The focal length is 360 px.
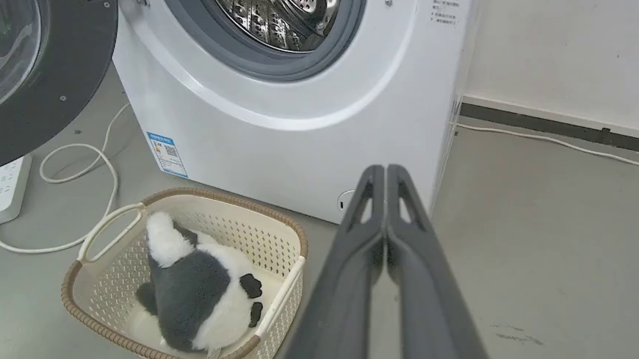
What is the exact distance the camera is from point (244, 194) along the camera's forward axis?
2.570 ft

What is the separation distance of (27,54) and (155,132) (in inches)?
10.79

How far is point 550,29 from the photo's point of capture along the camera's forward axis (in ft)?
2.499

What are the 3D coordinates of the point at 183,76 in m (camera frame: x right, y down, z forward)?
(-0.229, -0.177, 0.644)

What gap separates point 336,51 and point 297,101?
117 mm

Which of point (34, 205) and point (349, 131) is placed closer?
point (349, 131)

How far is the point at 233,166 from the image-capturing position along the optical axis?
73.4 centimetres

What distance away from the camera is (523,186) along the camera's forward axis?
0.795 m

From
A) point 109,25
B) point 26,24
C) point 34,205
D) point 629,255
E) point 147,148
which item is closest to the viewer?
point 26,24

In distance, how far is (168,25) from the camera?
1.965 ft

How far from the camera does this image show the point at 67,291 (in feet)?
1.687

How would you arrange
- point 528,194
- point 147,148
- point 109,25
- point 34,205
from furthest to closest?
point 147,148
point 34,205
point 528,194
point 109,25

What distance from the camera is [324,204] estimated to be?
2.271 feet

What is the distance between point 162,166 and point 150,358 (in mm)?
493

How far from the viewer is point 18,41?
504 mm

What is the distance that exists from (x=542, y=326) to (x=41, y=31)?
34.02 inches

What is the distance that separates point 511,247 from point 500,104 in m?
0.443

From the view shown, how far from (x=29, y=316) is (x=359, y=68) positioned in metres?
0.677

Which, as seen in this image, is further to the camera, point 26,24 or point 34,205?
point 34,205

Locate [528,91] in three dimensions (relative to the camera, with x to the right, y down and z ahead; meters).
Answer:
(0.556, -0.236, 0.877)

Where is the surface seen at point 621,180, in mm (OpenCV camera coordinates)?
(738, 7, 779)

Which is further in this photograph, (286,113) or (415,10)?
(286,113)

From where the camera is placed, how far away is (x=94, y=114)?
1.139 metres
